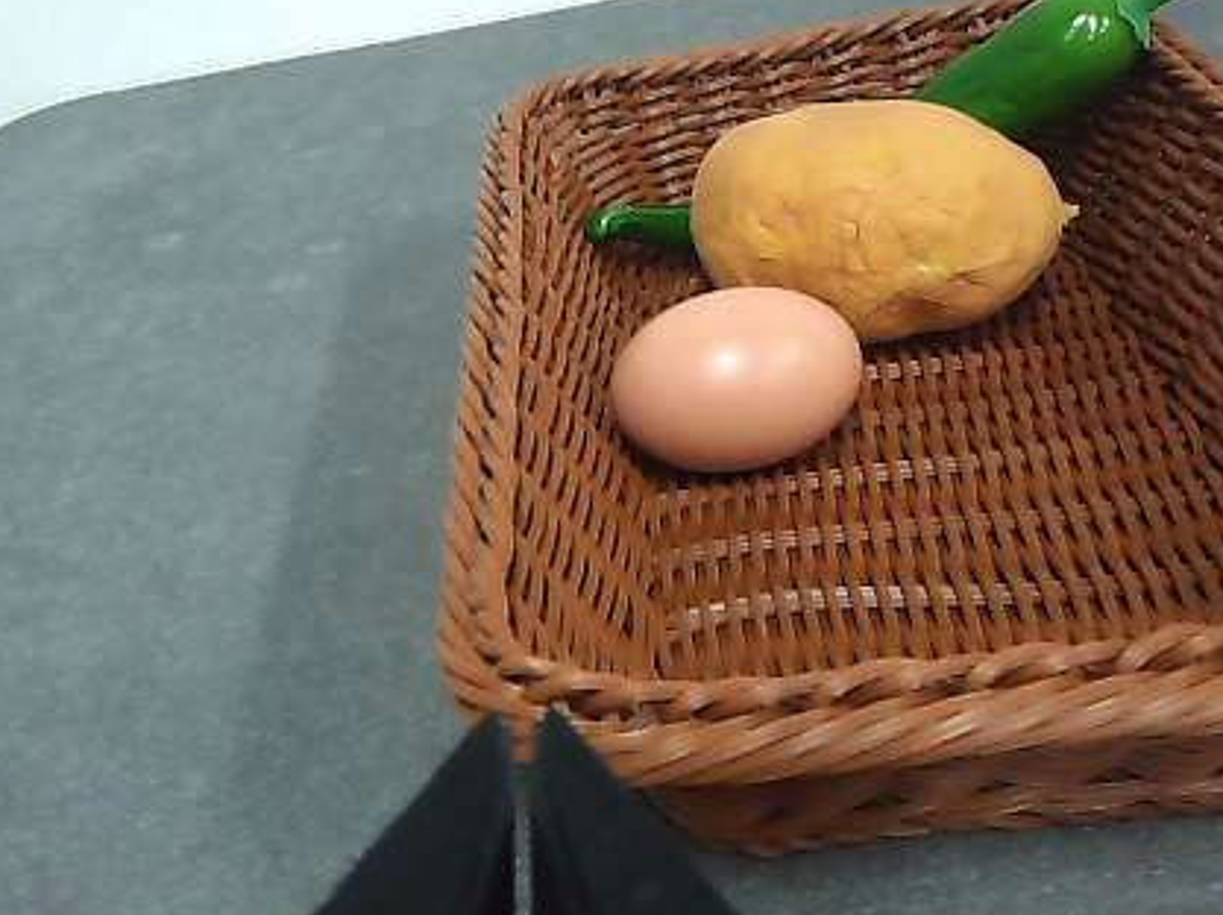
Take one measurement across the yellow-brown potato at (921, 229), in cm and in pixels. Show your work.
Actual size: about 8.7 cm
Edge pixels: (712, 150), (1036, 273)
Size in pixels = sqrt((1036 - 712)^2 + (273 - 150)^2) = 347 px
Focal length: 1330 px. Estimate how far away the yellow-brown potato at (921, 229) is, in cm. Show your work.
Distance from the camera = focal length * actual size / size in pixels = 1330 * 8.7 / 347 = 33.3 cm
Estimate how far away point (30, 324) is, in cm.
48.9
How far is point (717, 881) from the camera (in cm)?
24.2
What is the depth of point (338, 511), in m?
0.358
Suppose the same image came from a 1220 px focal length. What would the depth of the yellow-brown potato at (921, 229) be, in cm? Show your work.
Distance from the camera = focal length * actual size / size in pixels = 1220 * 8.7 / 347 = 30.6 cm
